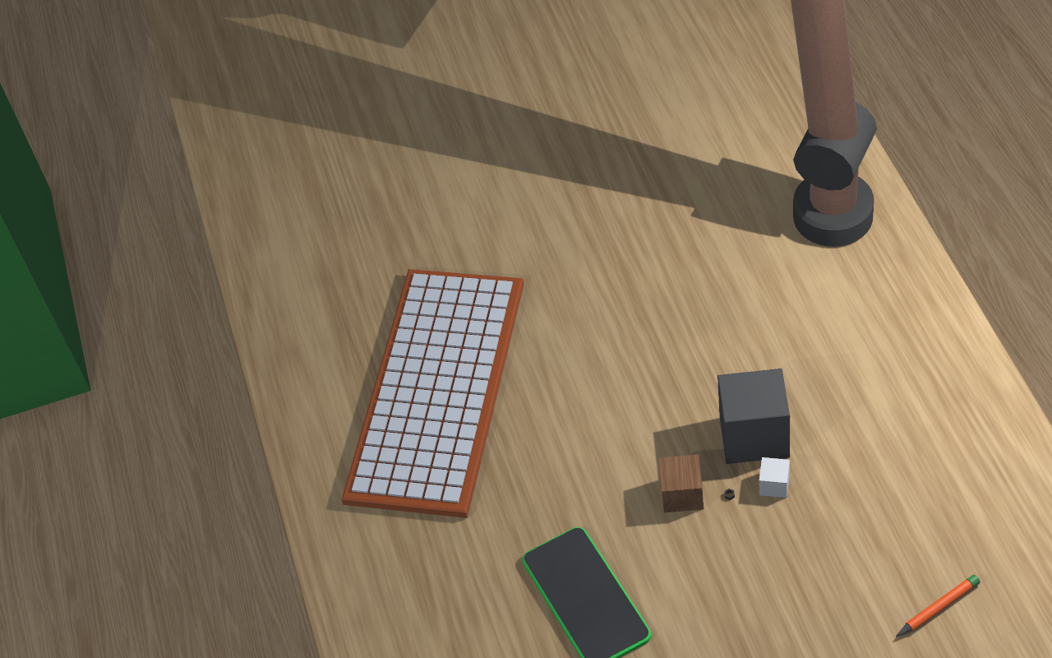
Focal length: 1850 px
the keyboard at pixel (435, 394) real width	0.13 m
straight-line distance the block at pixel (774, 477) to the keyboard at pixel (435, 394)	0.37 m
